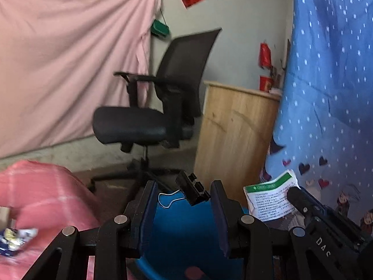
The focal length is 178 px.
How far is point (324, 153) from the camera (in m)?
0.298
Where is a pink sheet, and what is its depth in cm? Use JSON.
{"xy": [45, 61], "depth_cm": 74.4}
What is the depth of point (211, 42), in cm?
69.4
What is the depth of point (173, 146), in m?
0.705
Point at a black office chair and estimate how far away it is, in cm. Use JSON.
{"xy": [138, 124], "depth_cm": 71.9}
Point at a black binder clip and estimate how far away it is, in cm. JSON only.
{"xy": [192, 191], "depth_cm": 12.1}
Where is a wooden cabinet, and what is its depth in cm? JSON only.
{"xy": [234, 130], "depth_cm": 67.9}
